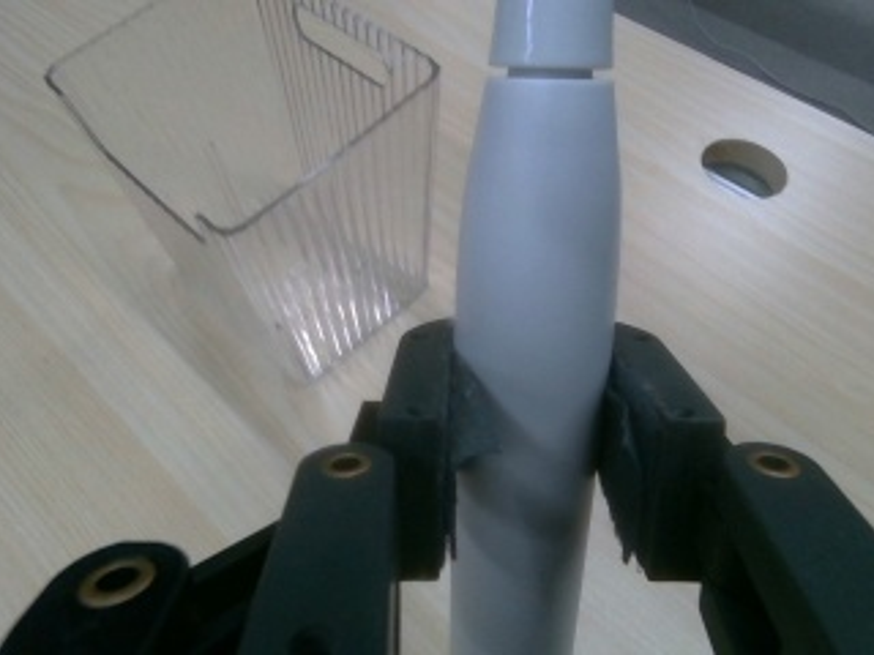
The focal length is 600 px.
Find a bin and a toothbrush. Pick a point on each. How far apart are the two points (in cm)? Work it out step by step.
Bin: at (301, 192), depth ≈ 17.4 cm
Toothbrush: at (536, 315), depth ≈ 8.3 cm
Gap in the image plane ≈ 7.0 cm
Depth gap = 17.4 - 8.3 = 9.1 cm
Distance = sqrt(gap in the image plane^2 + depth gap^2) = sqrt(7.0^2 + 9.1^2) = 11.5 cm
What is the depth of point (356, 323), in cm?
25.5
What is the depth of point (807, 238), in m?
0.32
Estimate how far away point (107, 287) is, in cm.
28.2
